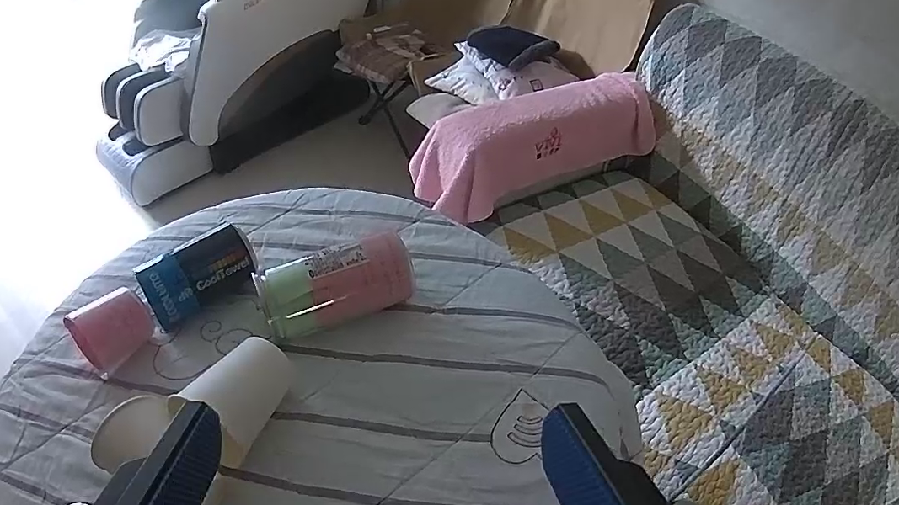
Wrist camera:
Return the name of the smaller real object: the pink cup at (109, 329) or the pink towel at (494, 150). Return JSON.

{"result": "pink cup"}

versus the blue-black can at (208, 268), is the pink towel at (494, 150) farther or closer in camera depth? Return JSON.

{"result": "farther"}

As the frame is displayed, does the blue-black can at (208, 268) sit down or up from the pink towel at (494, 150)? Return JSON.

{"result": "down"}

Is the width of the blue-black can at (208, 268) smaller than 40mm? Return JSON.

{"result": false}

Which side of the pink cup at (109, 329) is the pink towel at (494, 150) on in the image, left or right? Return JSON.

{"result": "right"}

